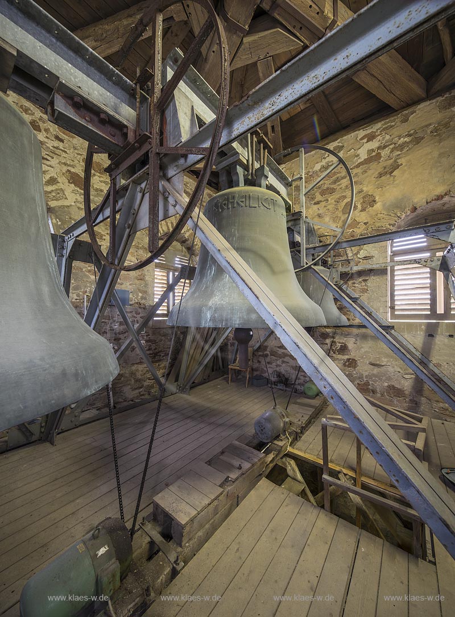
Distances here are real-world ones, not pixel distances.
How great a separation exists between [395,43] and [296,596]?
96.6 inches

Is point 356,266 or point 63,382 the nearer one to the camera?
point 63,382

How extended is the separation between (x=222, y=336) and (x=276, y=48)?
3.63m

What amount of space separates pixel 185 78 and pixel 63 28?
56 centimetres

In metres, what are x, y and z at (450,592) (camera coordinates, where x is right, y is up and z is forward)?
(1.33, -1.70, 1.43)

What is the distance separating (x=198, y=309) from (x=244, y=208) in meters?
0.75

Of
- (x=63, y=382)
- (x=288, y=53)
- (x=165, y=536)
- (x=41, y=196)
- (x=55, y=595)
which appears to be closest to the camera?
(x=63, y=382)

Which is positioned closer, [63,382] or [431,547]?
[63,382]

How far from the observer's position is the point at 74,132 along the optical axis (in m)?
1.02

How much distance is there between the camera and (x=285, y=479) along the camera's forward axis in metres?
2.90

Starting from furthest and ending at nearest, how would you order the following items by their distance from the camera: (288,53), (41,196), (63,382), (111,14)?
1. (288,53)
2. (111,14)
3. (41,196)
4. (63,382)

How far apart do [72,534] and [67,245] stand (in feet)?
7.62

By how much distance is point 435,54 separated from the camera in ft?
11.7

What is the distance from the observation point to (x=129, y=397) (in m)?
4.17

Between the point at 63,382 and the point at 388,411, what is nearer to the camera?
the point at 63,382

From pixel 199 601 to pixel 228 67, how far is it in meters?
2.54

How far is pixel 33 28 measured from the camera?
875mm

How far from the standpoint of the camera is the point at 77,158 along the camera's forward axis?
3.56 meters

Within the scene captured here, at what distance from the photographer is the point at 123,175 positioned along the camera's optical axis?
1.48 meters

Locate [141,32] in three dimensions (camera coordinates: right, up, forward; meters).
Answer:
(-0.39, 1.27, 1.10)

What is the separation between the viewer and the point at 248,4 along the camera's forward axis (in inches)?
72.1

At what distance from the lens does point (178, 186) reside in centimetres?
124

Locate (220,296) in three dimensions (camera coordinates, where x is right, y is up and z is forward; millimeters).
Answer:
(-36, 64, 1307)
